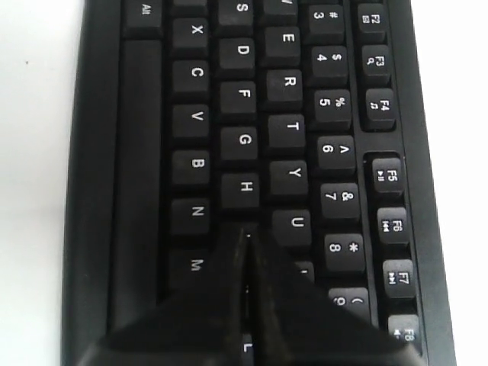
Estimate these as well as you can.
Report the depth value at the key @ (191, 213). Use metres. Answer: 0.142 metres
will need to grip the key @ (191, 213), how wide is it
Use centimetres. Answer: 1.4 centimetres
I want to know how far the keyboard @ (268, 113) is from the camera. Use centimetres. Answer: 15.3 centimetres
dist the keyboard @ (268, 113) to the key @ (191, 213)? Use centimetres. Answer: 5.1 centimetres
